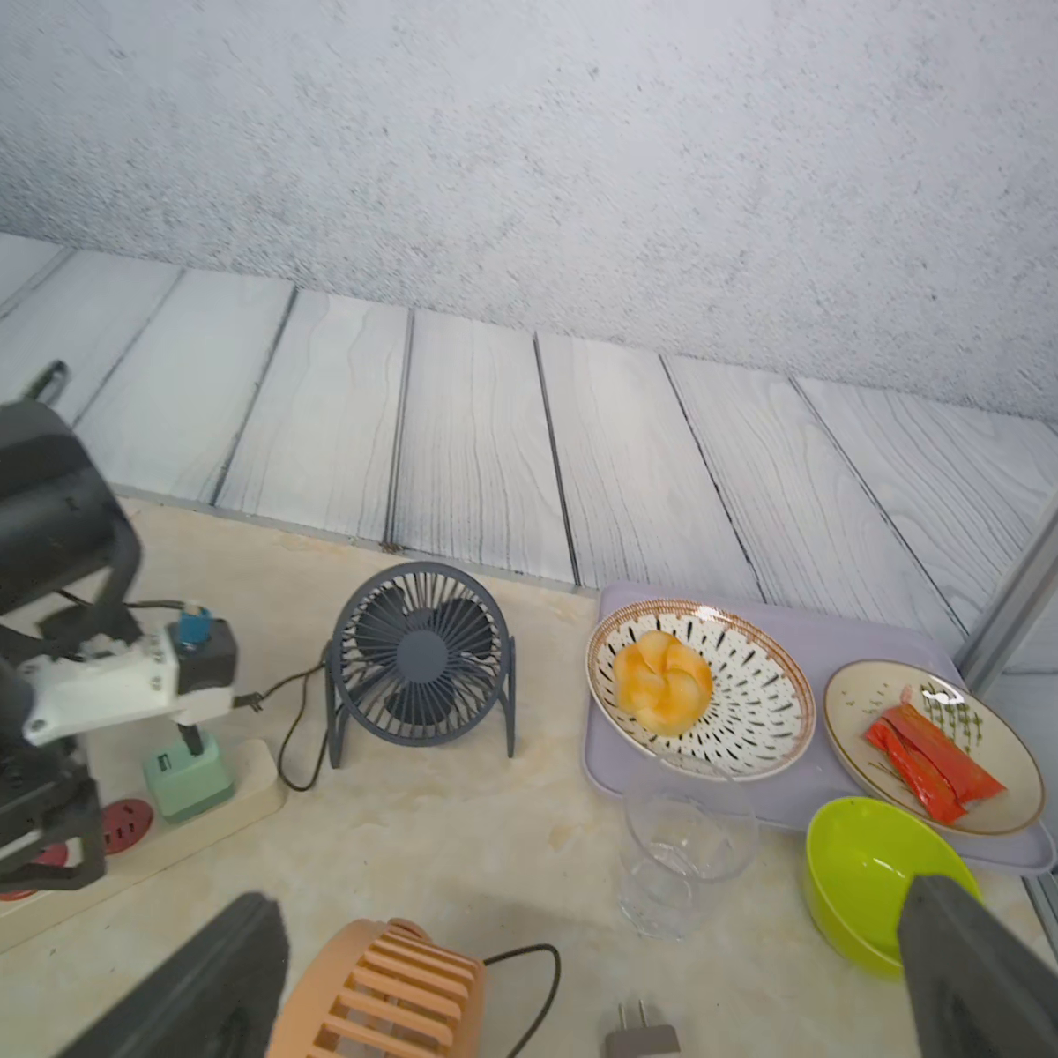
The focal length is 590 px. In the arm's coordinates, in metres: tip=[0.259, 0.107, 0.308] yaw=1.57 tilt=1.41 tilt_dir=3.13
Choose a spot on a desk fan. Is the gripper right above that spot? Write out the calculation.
Desk fan: at (422, 654)
Going straight down, the gripper lands: below the picture
Gap right in the picture: about -0.085 m
Gap up in the picture: about 0.264 m
Picture right, in the arm's axes = (cos(yaw), sin(yaw)) = (cos(1.57), sin(1.57)) = (0.001, 1.000)
Picture up, in the arm's axes = (-sin(yaw), cos(yaw)) = (-1.000, 0.001)
Move = gap right * picture right + gap up * picture up = -0.085 * (0.001, 1.000) + 0.264 * (-1.000, 0.001) = (-0.264, -0.085) m
New position = tip + move = (0.259, 0.107) + (-0.264, -0.085) = (-0.005, 0.022) m
Length of the move = sqrt((-0.264)^2 + (-0.085)^2) = 0.277 m
Lined up (within 0.02 m)? 0.277 >= 0.02, so no
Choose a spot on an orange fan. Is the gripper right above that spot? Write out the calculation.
Orange fan: at (383, 994)
Going straight down, the gripper lands: below the picture
Gap right in the picture: about -0.056 m
Gap up in the picture: about 0.049 m
Picture right, in the arm's axes = (cos(yaw), sin(yaw)) = (cos(1.57), sin(1.57)) = (0.001, 1.000)
Picture up, in the arm's axes = (-sin(yaw), cos(yaw)) = (-1.000, 0.001)
Move = gap right * picture right + gap up * picture up = -0.056 * (0.001, 1.000) + 0.049 * (-1.000, 0.001) = (-0.049, -0.056) m
New position = tip + move = (0.259, 0.107) + (-0.049, -0.056) = (0.210, 0.051) m
Length of the move = sqrt((-0.049)^2 + (-0.056)^2) = 0.074 m
Lined up (within 0.02 m)? 0.074 >= 0.02, so no
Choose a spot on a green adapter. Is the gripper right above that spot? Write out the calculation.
Green adapter: at (189, 775)
Going straight down, the gripper lands: below the picture
Gap right in the picture: about -0.210 m
Gap up in the picture: about 0.174 m
Picture right, in the arm's axes = (cos(yaw), sin(yaw)) = (cos(1.57), sin(1.57)) = (0.001, 1.000)
Picture up, in the arm's axes = (-sin(yaw), cos(yaw)) = (-1.000, 0.001)
Move = gap right * picture right + gap up * picture up = -0.210 * (0.001, 1.000) + 0.174 * (-1.000, 0.001) = (-0.174, -0.210) m
New position = tip + move = (0.259, 0.107) + (-0.174, -0.210) = (0.085, -0.103) m
Length of the move = sqrt((-0.174)^2 + (-0.210)^2) = 0.273 m
Lined up (within 0.02 m)? 0.273 >= 0.02, so no
